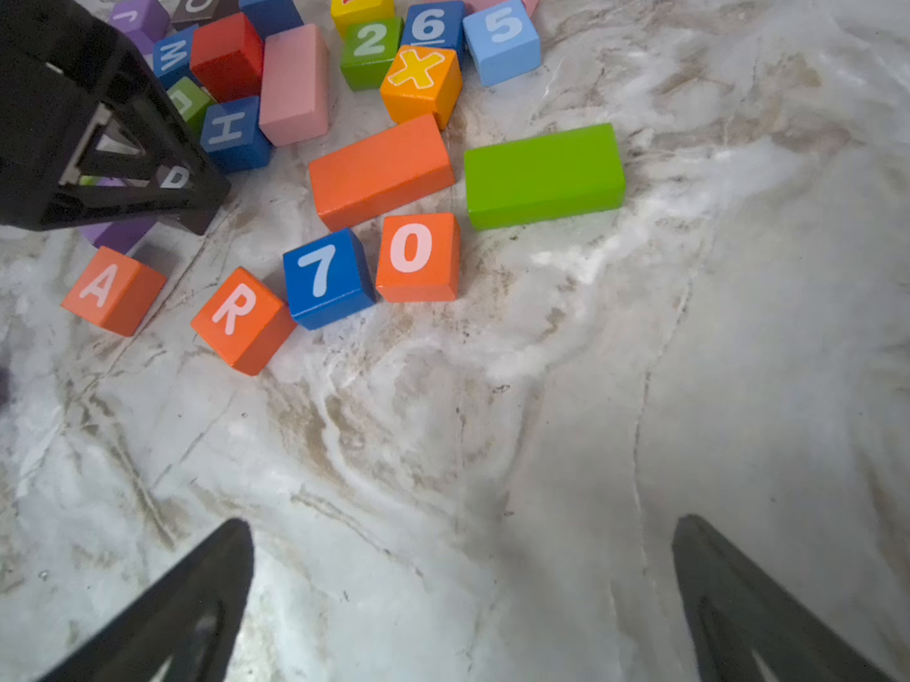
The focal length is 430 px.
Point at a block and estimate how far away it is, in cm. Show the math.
Position in the image: (113, 290)
Edges: (83, 273), (147, 311)
Size in pixels = sqrt((147 - 83)**2 + (311 - 273)**2) = 74 px
True size ~ 3.2 cm
Distance from the camera = focal length * true size / size in pixels = 430 * 3.2 / 74 = 18.6 cm
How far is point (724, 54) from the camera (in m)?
0.19
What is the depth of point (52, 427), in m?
0.18
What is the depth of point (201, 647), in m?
0.08
